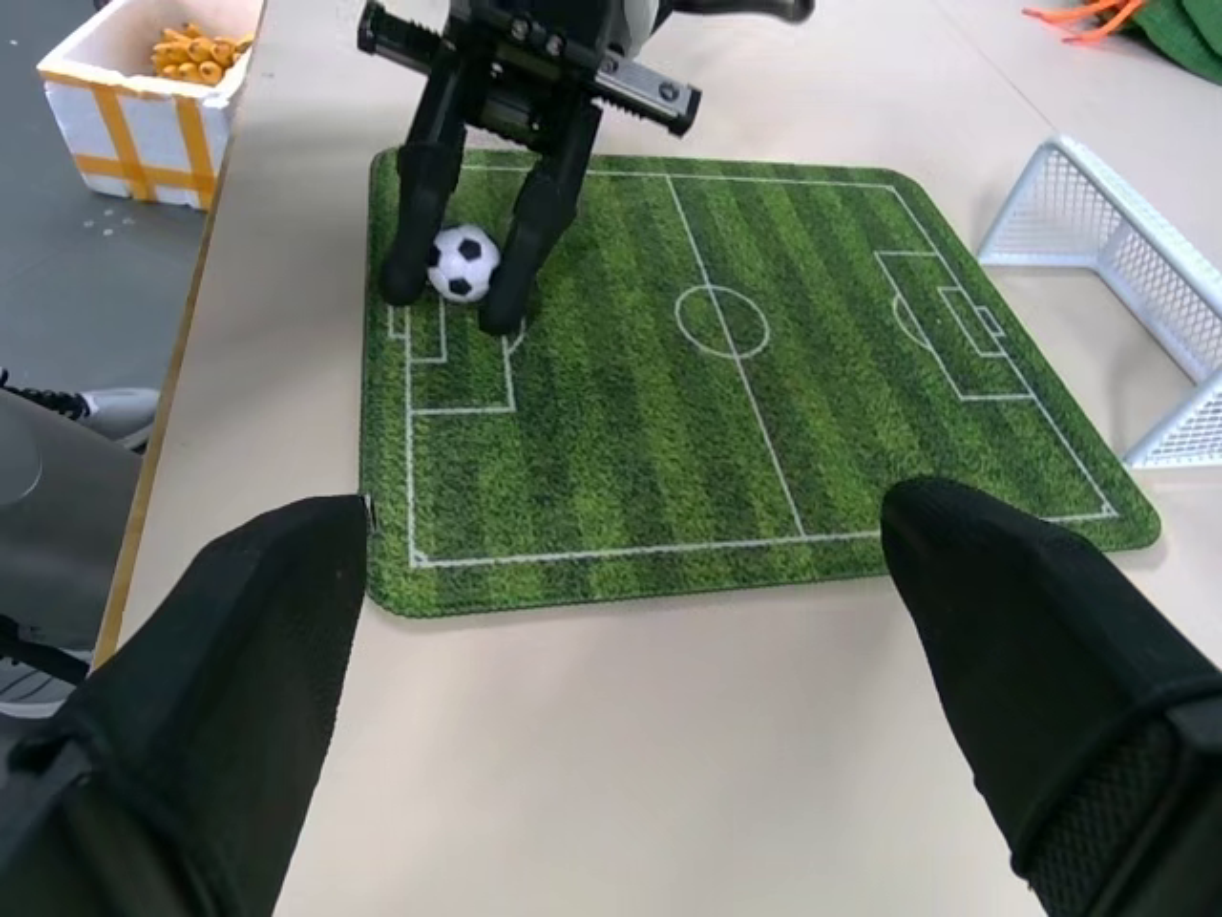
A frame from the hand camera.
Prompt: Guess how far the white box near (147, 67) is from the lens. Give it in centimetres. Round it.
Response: 131 centimetres

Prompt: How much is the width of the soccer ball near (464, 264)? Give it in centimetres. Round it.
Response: 2 centimetres

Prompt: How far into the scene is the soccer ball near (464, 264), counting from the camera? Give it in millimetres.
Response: 230 millimetres

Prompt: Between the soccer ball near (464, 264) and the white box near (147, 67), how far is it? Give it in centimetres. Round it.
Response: 145 centimetres

